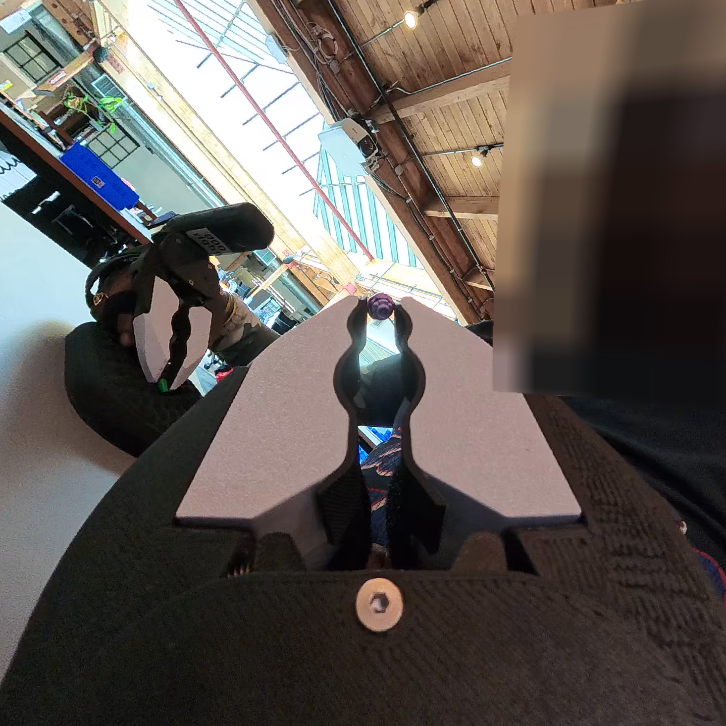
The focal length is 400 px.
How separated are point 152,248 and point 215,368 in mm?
302

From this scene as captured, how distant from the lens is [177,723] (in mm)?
45

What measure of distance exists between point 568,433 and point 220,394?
72 millimetres

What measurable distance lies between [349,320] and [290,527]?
58 mm

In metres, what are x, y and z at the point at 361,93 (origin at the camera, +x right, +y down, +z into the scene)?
(0.006, -2.763, 3.853)

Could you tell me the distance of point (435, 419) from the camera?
0.081 meters

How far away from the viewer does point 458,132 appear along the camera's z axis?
3597mm

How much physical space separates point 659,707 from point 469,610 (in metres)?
0.020

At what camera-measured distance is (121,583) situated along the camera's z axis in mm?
60

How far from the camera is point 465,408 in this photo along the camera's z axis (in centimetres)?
8.3

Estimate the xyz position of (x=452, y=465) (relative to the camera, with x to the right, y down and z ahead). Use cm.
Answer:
(1.6, 1.8, 7.2)

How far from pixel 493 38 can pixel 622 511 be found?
11.957 ft

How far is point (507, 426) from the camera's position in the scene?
0.079 m

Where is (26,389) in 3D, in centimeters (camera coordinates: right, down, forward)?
(-18.2, 1.3, 23.0)

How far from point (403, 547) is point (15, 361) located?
242mm

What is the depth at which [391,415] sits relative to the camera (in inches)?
18.05

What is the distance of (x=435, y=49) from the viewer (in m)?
3.055

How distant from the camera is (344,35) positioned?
11.733ft
